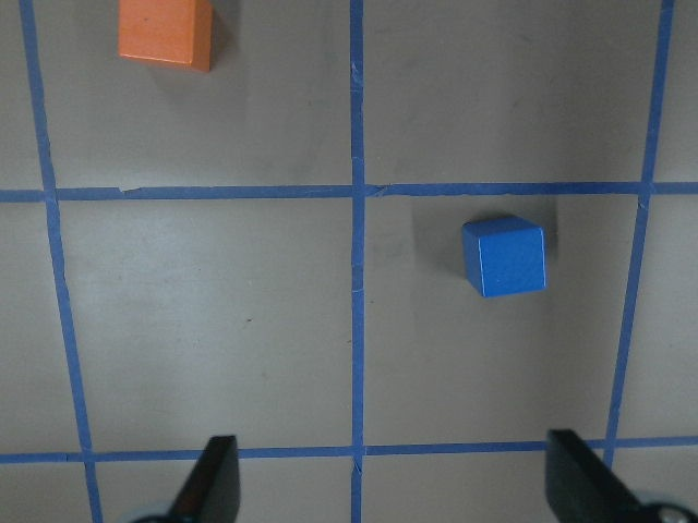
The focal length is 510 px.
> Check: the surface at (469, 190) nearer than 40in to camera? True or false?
True
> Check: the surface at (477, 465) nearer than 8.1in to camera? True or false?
False
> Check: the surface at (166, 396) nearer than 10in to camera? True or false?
False
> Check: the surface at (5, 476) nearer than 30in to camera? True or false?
True
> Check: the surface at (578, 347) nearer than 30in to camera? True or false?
True
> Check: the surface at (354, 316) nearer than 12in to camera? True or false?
False
